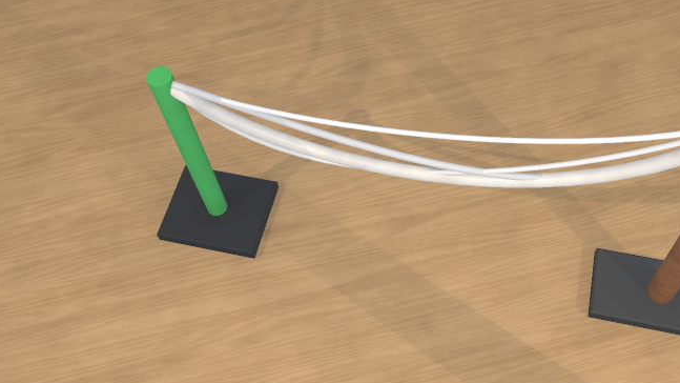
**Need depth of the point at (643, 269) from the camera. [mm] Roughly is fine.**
Maybe 744 millimeters.

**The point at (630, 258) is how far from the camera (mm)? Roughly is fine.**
About 751 millimeters.

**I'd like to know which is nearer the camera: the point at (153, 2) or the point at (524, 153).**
Closer: the point at (524, 153)

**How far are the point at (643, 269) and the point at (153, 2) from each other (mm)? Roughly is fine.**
~645 millimeters

